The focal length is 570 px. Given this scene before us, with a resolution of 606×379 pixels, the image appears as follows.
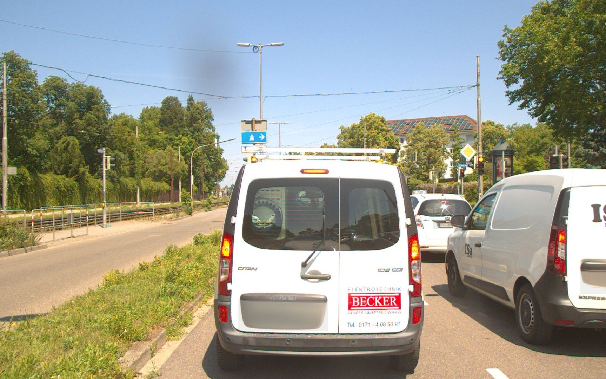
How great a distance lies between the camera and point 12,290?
30.5ft

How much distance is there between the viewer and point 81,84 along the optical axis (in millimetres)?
68877

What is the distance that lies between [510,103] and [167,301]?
43.6m

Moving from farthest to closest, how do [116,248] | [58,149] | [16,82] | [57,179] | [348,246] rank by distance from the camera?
[58,149] > [57,179] > [16,82] > [116,248] > [348,246]

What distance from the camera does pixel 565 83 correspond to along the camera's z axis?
120ft

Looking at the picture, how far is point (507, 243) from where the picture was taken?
6.66 m

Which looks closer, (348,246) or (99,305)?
(348,246)

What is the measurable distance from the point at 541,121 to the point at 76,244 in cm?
3828

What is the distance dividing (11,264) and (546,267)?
39.1 feet

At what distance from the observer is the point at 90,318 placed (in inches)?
241

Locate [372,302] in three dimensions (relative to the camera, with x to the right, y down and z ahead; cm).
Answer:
(54, 84, 440)

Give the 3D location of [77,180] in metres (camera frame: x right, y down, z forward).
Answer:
(-22.31, -0.87, 56.65)

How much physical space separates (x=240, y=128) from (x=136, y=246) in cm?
1007

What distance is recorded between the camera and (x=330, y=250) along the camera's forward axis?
438 centimetres

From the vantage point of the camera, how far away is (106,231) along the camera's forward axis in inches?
949

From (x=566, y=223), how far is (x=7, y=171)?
144ft

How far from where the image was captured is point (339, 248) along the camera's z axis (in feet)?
14.8

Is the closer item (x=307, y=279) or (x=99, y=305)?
(x=307, y=279)

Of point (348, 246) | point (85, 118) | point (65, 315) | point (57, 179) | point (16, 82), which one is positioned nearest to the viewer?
point (348, 246)

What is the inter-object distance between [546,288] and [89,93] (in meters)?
67.9

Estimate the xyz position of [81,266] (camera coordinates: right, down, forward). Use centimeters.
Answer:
(-482, 159, 1246)

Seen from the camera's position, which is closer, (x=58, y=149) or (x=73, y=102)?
(x=58, y=149)

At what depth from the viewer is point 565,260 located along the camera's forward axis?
213 inches
